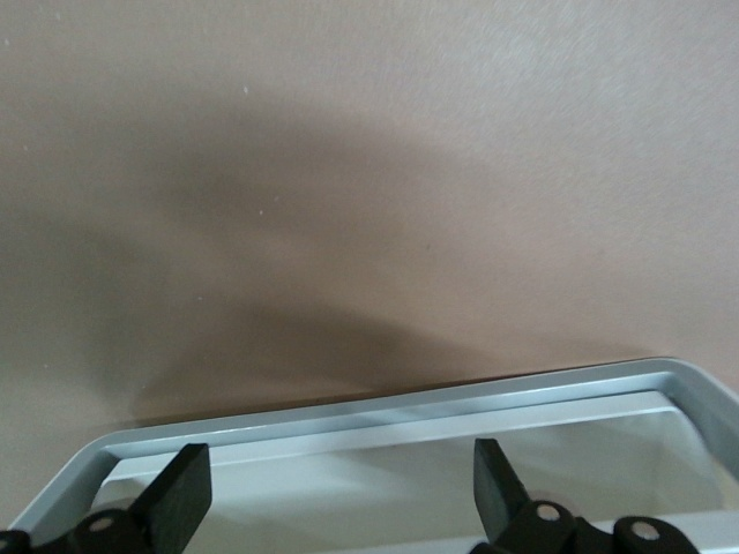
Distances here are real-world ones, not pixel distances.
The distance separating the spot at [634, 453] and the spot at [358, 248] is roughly 14 cm.
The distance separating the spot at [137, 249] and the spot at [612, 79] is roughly 20 cm.
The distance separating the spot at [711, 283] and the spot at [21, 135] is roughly 28 cm.
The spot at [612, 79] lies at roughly 15 cm from the camera.
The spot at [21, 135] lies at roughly 17 cm from the camera.
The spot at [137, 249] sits 19 cm from the camera.
